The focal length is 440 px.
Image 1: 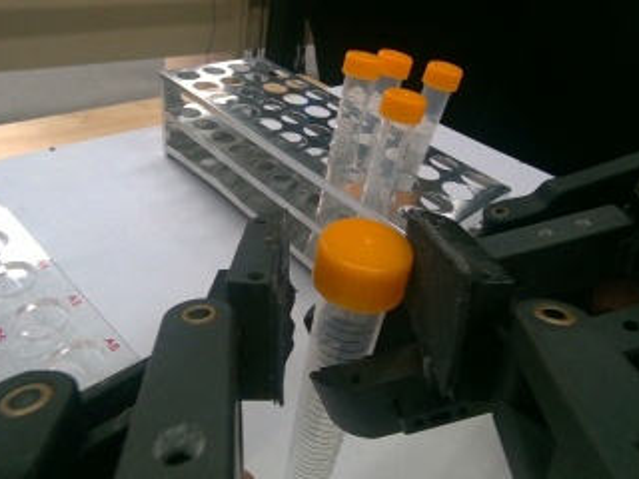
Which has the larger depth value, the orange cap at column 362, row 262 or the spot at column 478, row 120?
the spot at column 478, row 120
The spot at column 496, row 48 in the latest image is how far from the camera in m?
1.026 m
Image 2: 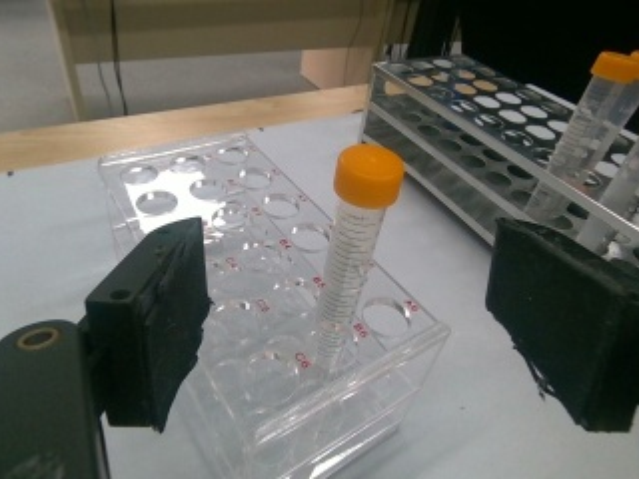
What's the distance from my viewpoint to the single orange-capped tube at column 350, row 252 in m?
0.150 m
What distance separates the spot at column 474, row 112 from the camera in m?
0.296 m
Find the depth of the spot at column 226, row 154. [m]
0.223 m
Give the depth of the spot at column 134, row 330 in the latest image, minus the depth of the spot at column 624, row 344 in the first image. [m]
-0.024 m
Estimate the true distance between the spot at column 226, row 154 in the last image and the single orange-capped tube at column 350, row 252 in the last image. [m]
0.106 m
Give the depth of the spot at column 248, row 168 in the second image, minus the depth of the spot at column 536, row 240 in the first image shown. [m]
0.092 m
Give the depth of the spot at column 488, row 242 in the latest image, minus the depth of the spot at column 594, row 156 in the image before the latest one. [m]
-0.650 m
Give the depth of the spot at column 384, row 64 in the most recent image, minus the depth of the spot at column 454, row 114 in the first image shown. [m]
-0.817 m
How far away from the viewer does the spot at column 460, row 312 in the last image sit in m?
0.258 m
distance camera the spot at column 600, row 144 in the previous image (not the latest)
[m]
0.935 m
